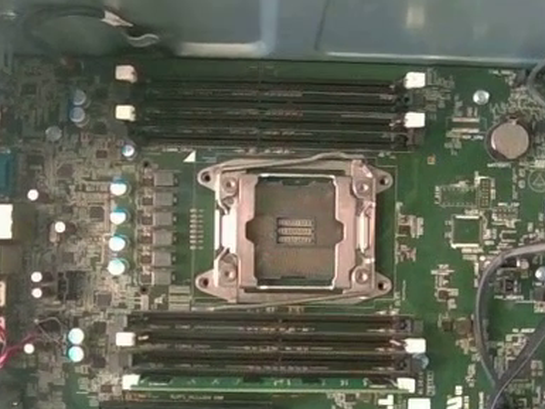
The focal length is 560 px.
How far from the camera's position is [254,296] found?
0.969ft

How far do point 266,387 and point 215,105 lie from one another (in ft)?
0.492

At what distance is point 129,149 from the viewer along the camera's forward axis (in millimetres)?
301

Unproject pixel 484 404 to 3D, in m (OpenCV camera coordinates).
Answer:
(0.115, 0.108, 0.293)

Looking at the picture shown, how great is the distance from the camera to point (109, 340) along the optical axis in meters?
0.295

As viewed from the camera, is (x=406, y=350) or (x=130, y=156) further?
(x=130, y=156)

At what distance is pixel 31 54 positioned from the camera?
1.003 ft

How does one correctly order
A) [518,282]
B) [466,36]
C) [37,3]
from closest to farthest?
[37,3], [466,36], [518,282]

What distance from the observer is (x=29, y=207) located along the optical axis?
29.3 cm

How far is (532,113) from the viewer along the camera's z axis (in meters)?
0.308

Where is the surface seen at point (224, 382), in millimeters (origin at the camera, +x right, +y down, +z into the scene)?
(-25, 94, 286)

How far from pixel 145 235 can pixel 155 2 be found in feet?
0.383

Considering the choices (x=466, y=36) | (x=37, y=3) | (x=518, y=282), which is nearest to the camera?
(x=37, y=3)

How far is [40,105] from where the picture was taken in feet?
1.007

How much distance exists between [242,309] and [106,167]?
10.6 centimetres

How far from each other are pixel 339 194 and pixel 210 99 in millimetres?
86

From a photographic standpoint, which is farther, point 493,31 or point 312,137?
point 312,137

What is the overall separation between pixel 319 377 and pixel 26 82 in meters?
0.224

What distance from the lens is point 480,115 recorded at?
1.010ft

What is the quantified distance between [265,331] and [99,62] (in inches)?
6.70

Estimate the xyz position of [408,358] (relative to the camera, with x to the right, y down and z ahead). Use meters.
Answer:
(0.071, 0.081, 0.284)

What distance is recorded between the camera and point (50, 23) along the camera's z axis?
263 millimetres

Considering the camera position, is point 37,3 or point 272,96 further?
point 272,96
